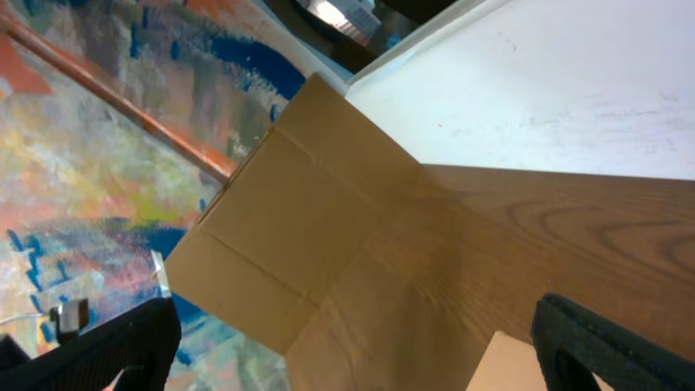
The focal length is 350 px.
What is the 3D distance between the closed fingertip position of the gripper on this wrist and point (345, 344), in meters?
0.90

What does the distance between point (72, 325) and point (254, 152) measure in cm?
69.1

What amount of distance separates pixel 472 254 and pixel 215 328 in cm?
86.8

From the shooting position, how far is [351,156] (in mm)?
1168

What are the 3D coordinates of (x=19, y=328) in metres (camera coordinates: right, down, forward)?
(-0.945, 0.391, 1.016)

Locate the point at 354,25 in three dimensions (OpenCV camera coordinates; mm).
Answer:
(30, -491, 1024)

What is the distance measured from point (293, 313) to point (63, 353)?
1.20 metres

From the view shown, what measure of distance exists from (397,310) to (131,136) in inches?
35.31

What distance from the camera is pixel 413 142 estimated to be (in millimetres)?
1095

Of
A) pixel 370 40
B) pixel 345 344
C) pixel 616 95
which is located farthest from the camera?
pixel 370 40

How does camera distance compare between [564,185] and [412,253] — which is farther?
[412,253]

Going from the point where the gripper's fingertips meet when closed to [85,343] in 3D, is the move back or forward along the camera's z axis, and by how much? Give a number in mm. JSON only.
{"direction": "back", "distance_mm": 30}

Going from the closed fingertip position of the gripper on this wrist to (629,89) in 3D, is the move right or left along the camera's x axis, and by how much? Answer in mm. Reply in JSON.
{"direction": "right", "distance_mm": 340}

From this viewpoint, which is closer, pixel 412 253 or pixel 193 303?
pixel 412 253

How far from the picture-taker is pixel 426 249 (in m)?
0.90

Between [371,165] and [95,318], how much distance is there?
3.228ft

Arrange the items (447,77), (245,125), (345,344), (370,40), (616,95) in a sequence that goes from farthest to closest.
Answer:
(245,125)
(370,40)
(345,344)
(447,77)
(616,95)

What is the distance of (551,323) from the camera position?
0.09m

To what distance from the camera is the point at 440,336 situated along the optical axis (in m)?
0.68

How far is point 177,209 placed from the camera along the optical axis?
1087 millimetres

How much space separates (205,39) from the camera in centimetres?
104.7

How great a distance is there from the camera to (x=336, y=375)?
0.88 metres

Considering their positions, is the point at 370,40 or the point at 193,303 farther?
the point at 193,303

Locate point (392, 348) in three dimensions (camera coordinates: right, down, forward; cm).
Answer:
(10.5, 33.7, 76.7)

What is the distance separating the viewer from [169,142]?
1.06 m

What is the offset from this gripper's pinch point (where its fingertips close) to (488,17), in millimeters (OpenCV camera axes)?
(193, -270, 373)

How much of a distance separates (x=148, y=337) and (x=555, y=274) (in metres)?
0.62
